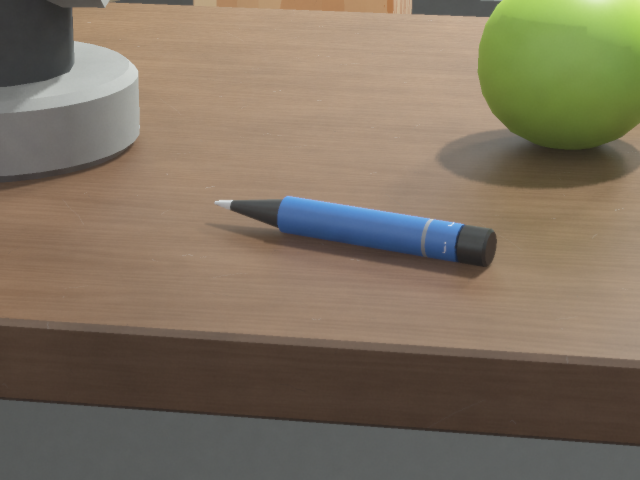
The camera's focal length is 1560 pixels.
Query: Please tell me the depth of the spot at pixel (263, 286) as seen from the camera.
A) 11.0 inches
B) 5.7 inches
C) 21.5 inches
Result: C) 21.5 inches
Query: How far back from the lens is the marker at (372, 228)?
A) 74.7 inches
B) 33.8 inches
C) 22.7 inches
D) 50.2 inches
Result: C) 22.7 inches
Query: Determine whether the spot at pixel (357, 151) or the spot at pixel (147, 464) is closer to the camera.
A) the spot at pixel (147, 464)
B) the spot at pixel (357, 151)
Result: B) the spot at pixel (357, 151)
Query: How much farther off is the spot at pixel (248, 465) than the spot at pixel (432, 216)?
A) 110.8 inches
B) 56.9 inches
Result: B) 56.9 inches
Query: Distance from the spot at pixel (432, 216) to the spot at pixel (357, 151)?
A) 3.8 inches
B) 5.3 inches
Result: A) 3.8 inches
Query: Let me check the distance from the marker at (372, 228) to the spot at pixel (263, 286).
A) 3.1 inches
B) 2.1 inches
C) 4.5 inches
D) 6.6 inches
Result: B) 2.1 inches
